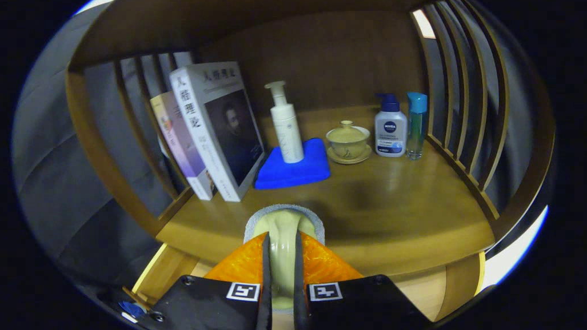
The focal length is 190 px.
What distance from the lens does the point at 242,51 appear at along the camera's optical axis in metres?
0.350

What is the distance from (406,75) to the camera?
313mm

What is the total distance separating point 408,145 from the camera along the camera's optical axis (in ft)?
1.033

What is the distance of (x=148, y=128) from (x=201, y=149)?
612 millimetres

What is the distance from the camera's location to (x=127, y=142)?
1.811 feet

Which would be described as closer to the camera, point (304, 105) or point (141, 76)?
point (141, 76)

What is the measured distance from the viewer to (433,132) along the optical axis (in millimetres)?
327

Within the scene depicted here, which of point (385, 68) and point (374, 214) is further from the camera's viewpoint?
point (385, 68)

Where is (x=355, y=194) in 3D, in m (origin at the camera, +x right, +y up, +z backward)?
(0.096, -0.054, -0.278)

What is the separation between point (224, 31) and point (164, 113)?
10.59 inches

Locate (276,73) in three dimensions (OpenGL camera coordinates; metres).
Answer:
(-0.036, 0.235, -0.375)

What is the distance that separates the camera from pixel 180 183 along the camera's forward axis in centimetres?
34.5

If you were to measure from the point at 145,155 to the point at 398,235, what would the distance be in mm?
414

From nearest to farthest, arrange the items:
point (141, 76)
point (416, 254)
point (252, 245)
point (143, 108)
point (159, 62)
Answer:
point (252, 245) < point (416, 254) < point (141, 76) < point (159, 62) < point (143, 108)

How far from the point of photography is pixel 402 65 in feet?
0.989

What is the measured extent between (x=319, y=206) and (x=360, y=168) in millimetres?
124

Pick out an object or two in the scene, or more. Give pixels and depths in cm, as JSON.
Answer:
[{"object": "countertop", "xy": [402, 215], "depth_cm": 21.6}]

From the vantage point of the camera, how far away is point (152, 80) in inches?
9.86
